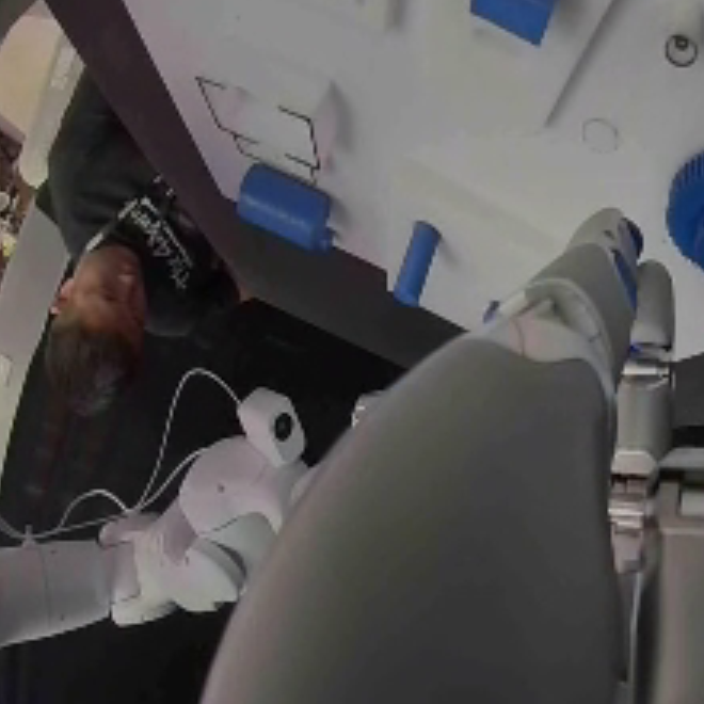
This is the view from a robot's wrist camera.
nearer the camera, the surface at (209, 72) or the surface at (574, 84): surface at (574, 84)
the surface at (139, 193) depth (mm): 860
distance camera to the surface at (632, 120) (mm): 123
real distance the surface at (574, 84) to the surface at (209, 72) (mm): 169
